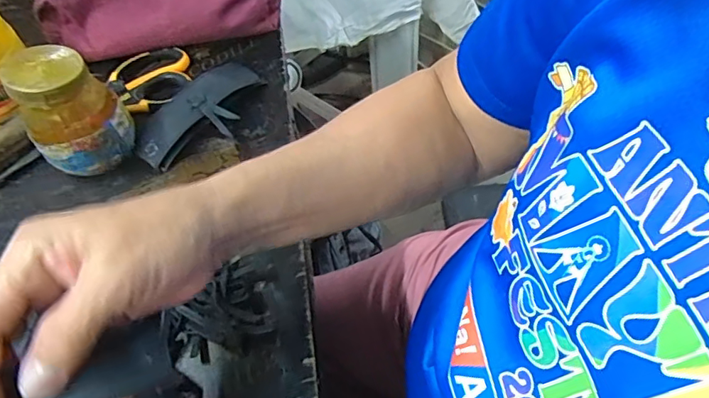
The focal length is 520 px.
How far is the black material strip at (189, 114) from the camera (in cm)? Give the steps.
Edge pixels: (137, 153), (261, 79)
Actual span ≈ 12.9 cm
Span in pixels = √((261 - 137)² + (153 - 79)²) = 144 px
Depth = focal length × actual span / span in pixels = 520 × 12.9 / 144 = 46.6 cm
